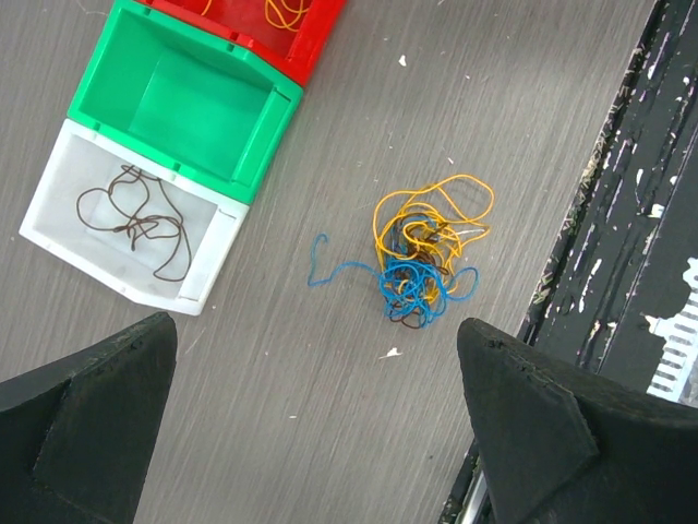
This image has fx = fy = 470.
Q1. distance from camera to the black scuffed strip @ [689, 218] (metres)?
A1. Roughly 0.420 metres

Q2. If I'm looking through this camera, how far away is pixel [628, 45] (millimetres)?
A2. Roughly 428 millimetres

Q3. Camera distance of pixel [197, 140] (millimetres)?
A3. Roughly 480 millimetres

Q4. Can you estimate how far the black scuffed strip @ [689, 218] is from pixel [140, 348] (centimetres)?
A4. Roughly 46.5 centimetres

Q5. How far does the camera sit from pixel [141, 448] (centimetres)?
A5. Roughly 11.7 centimetres

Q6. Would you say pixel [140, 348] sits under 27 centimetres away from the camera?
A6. Yes

